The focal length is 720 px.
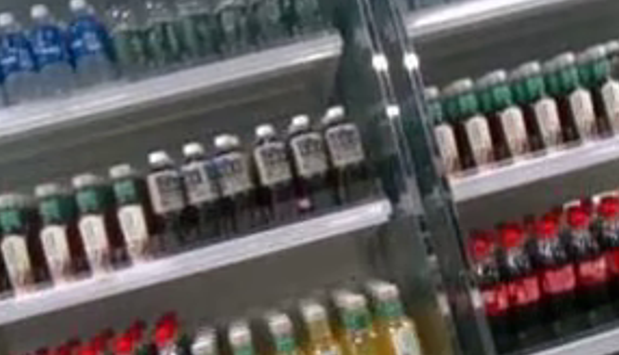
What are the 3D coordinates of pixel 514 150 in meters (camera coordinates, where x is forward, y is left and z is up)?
(1.420, -0.402, 0.051)

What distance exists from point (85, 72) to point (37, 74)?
3.51 inches

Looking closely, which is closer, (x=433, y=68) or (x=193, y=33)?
(x=193, y=33)

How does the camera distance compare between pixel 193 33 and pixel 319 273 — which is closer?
pixel 193 33

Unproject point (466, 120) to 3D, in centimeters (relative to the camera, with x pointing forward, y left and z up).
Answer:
(141.5, -30.6, 11.0)

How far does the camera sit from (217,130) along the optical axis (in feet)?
5.25

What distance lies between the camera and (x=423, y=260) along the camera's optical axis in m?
1.25

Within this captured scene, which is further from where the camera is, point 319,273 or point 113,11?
point 319,273

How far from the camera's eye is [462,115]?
1.42 meters

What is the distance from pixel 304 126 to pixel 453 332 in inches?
18.70

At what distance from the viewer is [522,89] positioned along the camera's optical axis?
1446 millimetres

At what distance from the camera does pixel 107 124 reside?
4.742 feet

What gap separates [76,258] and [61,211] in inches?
3.60

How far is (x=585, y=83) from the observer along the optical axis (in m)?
1.45

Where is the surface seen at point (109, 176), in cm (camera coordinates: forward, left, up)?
(133.4, 37.4, 0.0)

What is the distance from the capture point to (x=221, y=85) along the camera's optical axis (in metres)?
1.39

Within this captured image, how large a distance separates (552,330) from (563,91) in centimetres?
47.3

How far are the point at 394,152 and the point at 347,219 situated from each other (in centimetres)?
15.8

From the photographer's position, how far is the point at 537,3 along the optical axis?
1470mm

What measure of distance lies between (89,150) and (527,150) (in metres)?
0.92

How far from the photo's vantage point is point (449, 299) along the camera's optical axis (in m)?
1.23
